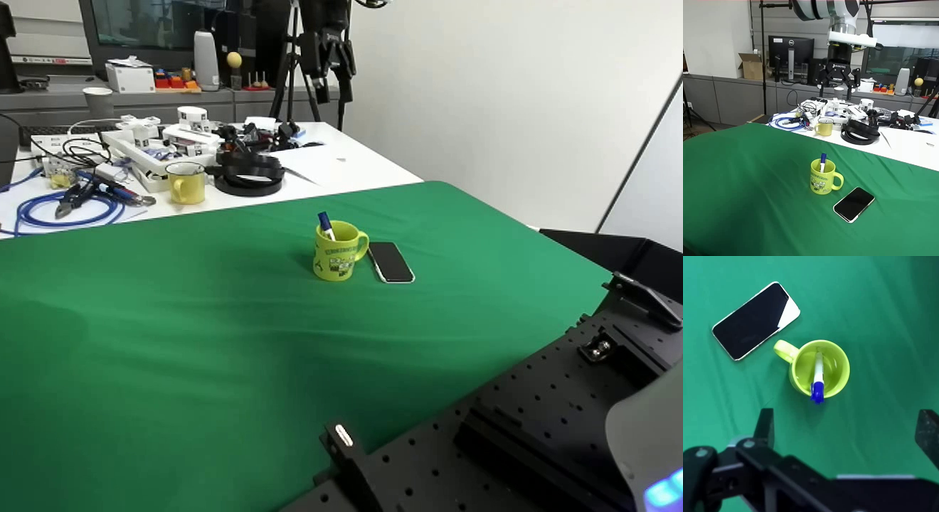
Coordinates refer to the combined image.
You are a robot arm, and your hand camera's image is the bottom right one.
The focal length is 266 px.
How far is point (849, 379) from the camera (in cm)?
48.8
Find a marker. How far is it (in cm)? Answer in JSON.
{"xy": [818, 373], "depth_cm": 40.5}
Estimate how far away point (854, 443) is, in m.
0.49
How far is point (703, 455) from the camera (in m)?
0.10
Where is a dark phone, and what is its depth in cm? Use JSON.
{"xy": [754, 321], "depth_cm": 46.6}
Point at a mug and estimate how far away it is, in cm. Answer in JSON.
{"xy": [842, 372], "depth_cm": 40.9}
